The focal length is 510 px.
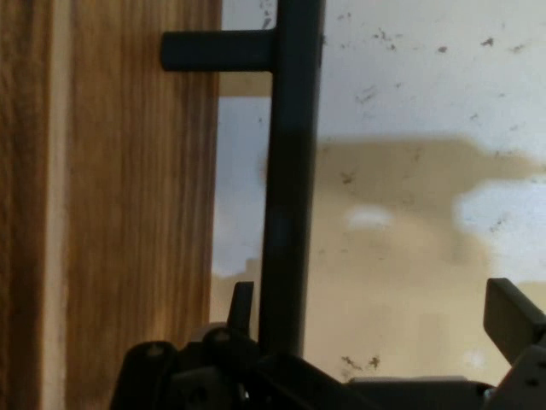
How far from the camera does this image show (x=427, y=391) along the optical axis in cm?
10.5

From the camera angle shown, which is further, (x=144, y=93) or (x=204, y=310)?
(x=204, y=310)

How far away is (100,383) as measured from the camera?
0.522 ft

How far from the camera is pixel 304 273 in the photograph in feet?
0.563

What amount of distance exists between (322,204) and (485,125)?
7.8cm

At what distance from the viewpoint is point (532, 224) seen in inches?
8.59

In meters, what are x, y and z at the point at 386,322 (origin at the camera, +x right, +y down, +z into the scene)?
(0.051, 0.054, 0.235)

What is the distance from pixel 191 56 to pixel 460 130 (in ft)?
0.389

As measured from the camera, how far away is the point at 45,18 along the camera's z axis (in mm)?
129

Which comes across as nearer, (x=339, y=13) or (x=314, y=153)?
(x=314, y=153)

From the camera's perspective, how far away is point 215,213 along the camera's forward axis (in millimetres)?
253

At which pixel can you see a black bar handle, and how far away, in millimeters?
(291, 188), 167 millimeters

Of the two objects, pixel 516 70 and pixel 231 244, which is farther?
pixel 231 244

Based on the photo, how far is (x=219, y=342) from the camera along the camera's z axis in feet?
0.411

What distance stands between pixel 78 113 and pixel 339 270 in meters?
0.141

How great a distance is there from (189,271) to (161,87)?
8.1 cm

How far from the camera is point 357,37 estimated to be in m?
0.234

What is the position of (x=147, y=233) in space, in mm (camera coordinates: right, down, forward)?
(-45, 10, 182)
